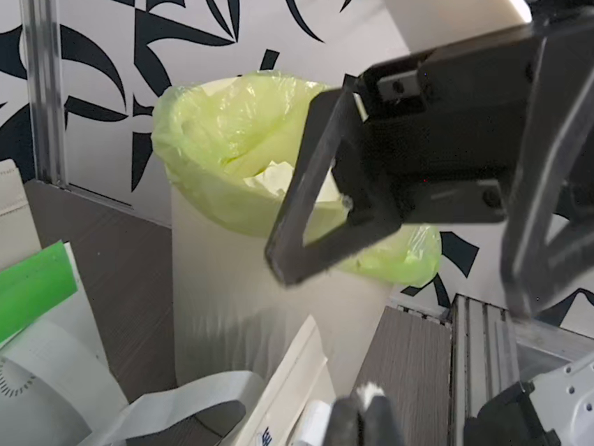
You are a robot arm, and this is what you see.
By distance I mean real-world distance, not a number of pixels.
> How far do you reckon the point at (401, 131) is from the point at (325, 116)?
32 millimetres
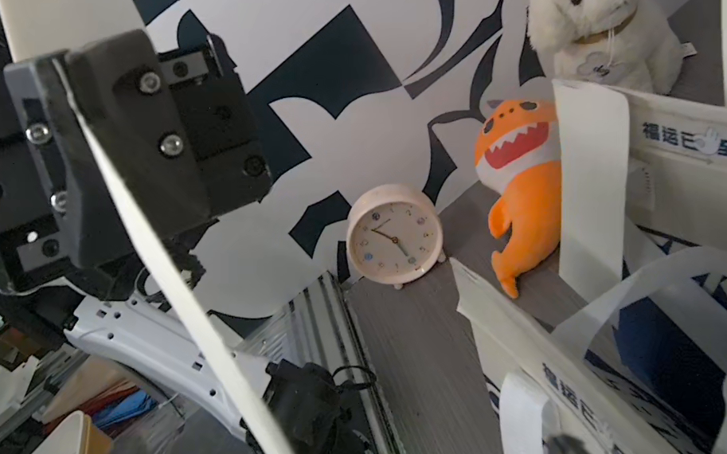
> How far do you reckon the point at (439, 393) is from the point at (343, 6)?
457 millimetres
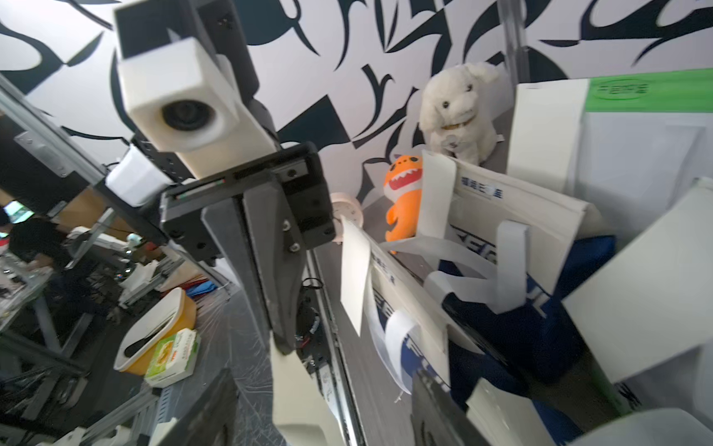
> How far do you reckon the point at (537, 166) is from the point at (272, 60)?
559 millimetres
